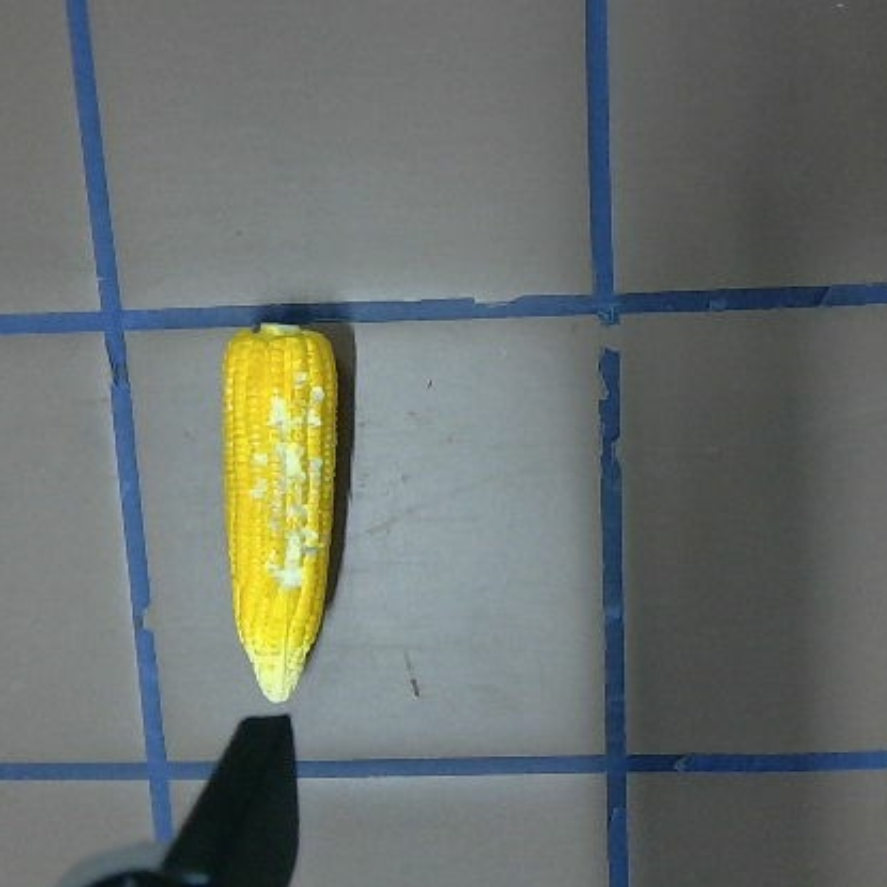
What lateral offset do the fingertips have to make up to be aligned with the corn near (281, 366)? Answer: Estimate: 0.118 m left.
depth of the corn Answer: The camera is 0.444 m from the corn.
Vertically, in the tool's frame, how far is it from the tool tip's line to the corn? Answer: 0.031 m up in the tool frame.
